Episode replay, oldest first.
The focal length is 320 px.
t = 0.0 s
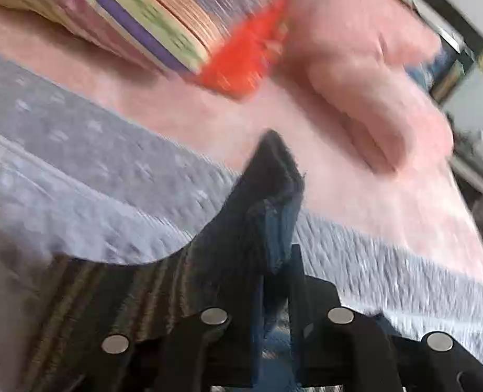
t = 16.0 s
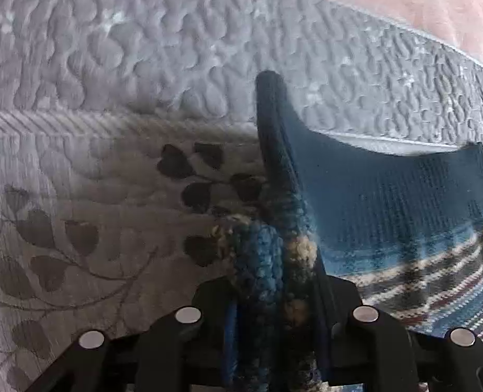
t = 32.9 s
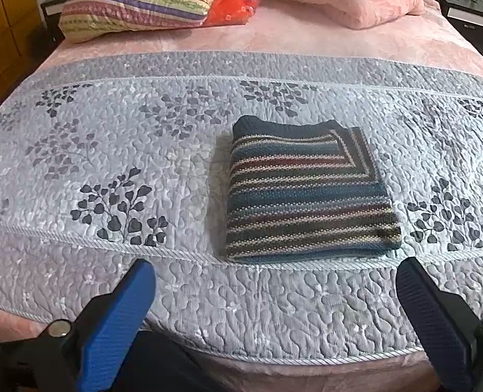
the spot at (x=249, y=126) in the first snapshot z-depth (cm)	62.2
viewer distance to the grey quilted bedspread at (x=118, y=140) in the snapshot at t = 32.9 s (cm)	64.4
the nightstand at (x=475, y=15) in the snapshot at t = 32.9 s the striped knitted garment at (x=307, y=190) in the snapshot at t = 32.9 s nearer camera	striped knitted garment
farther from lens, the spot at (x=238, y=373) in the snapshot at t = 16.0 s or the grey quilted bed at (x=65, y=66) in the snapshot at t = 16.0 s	grey quilted bed at (x=65, y=66) in the snapshot at t = 16.0 s
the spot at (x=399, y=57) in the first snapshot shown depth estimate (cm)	83.3
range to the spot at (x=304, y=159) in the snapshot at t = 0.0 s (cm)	64.0
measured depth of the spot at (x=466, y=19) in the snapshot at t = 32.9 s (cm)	135.9
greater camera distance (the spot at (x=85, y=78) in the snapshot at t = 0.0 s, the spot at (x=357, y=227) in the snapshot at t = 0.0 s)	spot at (x=357, y=227) in the snapshot at t = 0.0 s
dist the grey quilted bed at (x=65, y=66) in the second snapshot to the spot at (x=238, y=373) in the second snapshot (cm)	20.3
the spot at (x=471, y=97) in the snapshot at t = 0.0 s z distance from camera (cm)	150.5
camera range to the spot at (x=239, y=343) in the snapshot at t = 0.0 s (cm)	7.8
